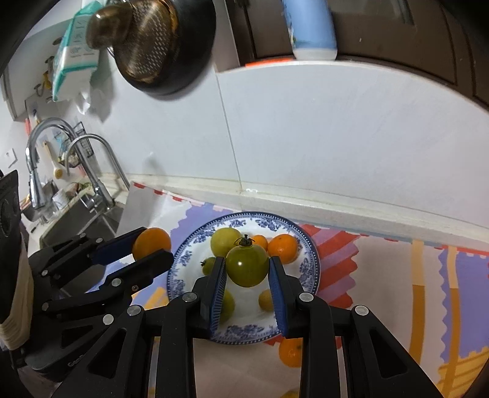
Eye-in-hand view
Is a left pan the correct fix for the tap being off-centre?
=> Yes.
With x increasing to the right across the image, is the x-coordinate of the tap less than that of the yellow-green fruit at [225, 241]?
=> Yes.
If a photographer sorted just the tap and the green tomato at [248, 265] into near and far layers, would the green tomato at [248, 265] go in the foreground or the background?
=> The foreground.
